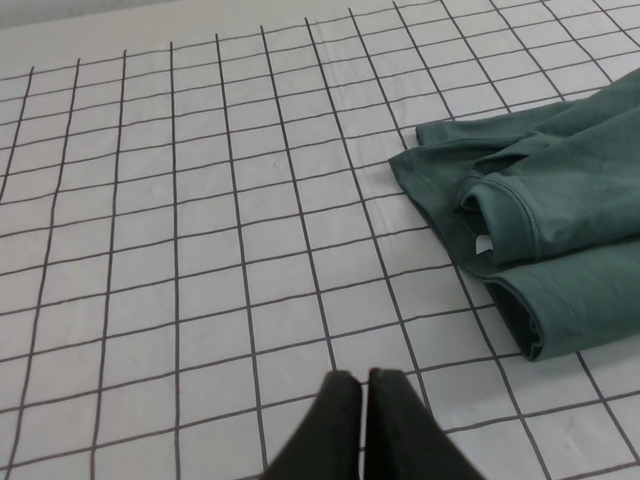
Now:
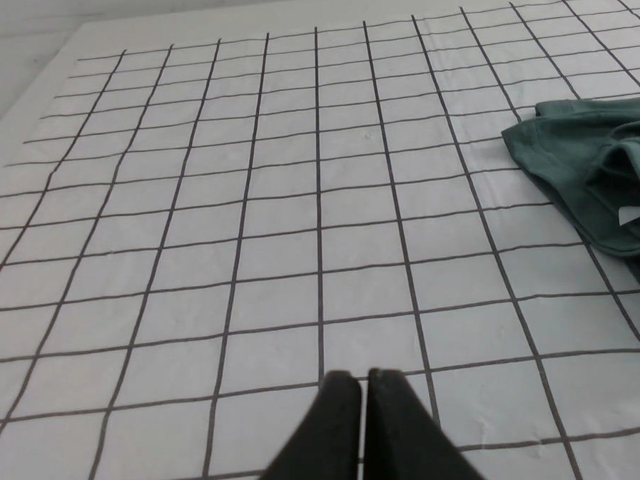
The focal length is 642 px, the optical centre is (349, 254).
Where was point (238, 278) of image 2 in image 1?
[180, 318]
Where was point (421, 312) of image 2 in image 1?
[331, 338]
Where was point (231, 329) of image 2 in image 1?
[181, 367]
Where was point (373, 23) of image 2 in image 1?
[270, 28]
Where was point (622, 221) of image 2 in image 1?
[478, 250]
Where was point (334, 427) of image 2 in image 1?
on the gripper
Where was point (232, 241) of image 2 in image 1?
[170, 281]
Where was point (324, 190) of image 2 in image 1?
[243, 223]
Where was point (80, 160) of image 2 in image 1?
[15, 202]
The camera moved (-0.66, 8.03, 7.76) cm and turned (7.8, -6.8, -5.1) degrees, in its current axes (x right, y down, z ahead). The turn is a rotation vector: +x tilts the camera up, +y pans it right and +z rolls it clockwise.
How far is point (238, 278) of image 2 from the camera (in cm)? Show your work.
Same point in image 1: (180, 318)
Lens distortion: small
With the camera's turn undone = (180, 318) rotated by (-7.8, 6.8, 5.1) degrees = (248, 393)
Parallax in y = 393 − 278 = 115 px
Pixels from centre = 393 − 254 = 139 px
Depth = (focal length × move down − pixels from centre × move ahead) ÷ parallax = (642 × 8.03 − 139 × 7.76) ÷ 115 = (5155.26 − 1078.64) ÷ 115 = 4076.62 ÷ 115 = 35.4 cm
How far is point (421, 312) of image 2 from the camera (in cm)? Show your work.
Same point in image 1: (331, 338)
Lens distortion: small
With the camera's turn undone = (331, 338) rotated by (-7.8, 6.8, 5.1) degrees = (396, 431)
Parallax in y = 431 − 312 = 119 px
Pixels from centre = 431 − 254 = 177 px
Depth = (focal length × move down − pixels from centre × move ahead) ÷ parallax = (642 × 8.03 − 177 × 7.76) ÷ 119 = (5155.26 − 1373.52) ÷ 119 = 3781.74 ÷ 119 = 31.8 cm
